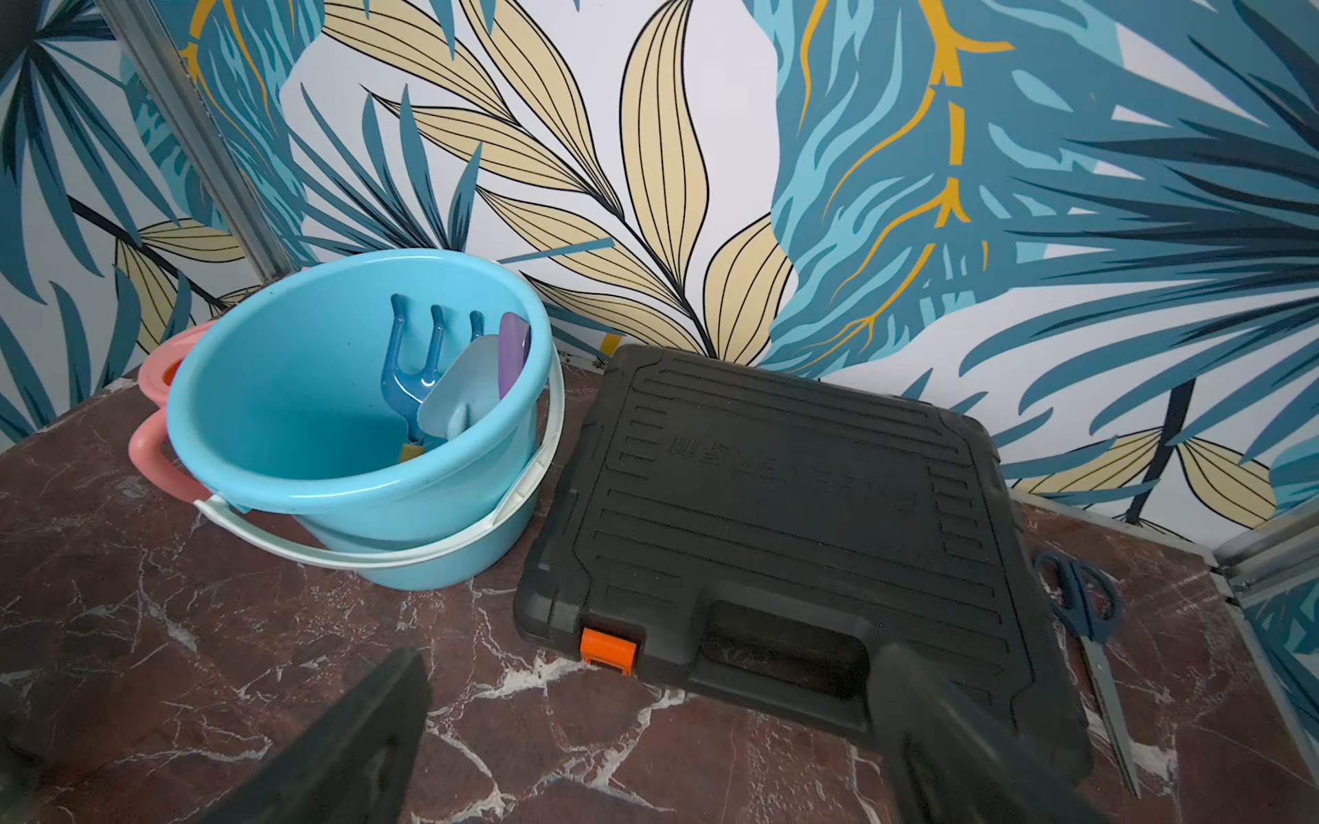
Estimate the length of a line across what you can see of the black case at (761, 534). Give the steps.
Actual span ≈ 35.8 cm
Edge pixels: (561, 478), (1050, 617)
Span in pixels = √((1050 - 561)² + (617 - 478)²) = 508 px
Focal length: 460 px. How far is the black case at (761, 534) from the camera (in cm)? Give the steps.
Distance = focal length × actual span / span in pixels = 460 × 35.8 / 508 = 32.4 cm
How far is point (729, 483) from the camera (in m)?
0.373
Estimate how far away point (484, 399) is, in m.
0.390
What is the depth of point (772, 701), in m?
0.299
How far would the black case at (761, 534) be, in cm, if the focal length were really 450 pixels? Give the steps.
Distance = focal length × actual span / span in pixels = 450 × 35.8 / 508 = 31.7 cm
